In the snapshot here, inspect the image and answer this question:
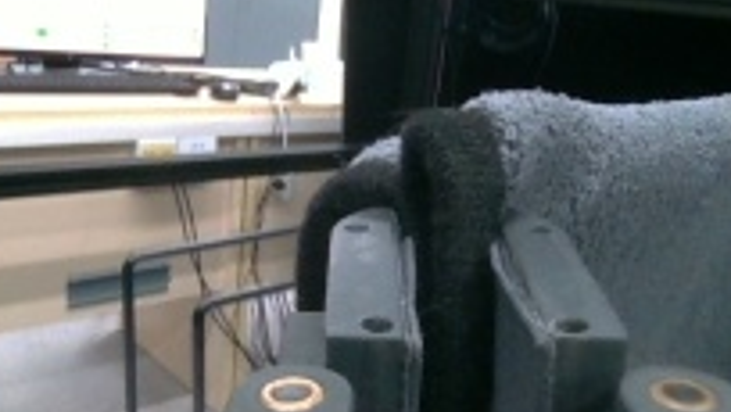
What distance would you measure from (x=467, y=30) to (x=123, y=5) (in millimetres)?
769

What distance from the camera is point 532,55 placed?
56.61 inches

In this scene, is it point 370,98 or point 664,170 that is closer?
point 664,170

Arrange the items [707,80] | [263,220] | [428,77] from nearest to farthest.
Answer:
[707,80] → [428,77] → [263,220]

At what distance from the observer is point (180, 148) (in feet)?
4.984

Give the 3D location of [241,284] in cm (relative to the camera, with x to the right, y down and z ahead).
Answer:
(-27.4, 17.5, 172.3)

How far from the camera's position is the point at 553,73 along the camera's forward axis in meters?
1.422

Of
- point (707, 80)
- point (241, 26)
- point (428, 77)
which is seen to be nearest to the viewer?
point (707, 80)

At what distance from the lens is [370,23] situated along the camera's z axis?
4.771ft

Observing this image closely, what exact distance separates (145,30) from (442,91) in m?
0.723

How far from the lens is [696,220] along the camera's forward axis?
6.56 inches

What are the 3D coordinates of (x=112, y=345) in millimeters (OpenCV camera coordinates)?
(-684, 379, 2093)

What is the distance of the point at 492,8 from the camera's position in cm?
147.6

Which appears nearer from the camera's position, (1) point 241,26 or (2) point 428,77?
(2) point 428,77

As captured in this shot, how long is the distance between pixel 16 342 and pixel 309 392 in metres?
2.212

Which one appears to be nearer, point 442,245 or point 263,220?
point 442,245

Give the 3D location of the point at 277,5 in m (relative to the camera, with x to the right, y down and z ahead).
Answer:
(-0.611, -1.395, 5.461)

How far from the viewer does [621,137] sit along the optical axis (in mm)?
147

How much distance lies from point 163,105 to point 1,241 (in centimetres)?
39.5

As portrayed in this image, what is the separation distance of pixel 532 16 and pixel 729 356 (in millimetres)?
1324

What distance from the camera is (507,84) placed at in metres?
1.491

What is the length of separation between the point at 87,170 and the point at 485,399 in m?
1.079

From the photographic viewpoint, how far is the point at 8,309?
142.1 centimetres
